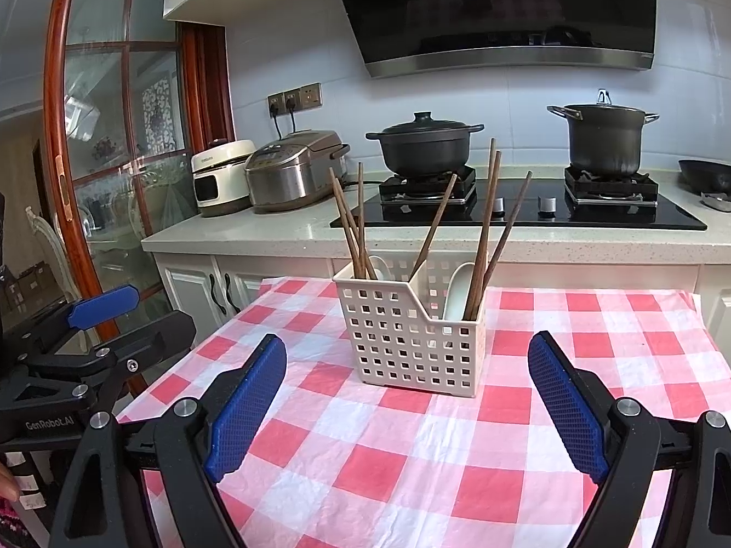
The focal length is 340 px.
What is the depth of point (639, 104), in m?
0.838
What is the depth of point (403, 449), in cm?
29.4
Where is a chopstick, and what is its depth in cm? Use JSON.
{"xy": [425, 249], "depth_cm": 38.3}
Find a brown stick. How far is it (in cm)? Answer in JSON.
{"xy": [474, 301], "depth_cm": 34.0}
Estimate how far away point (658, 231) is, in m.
0.496
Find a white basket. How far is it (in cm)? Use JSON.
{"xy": [400, 341], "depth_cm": 34.9}
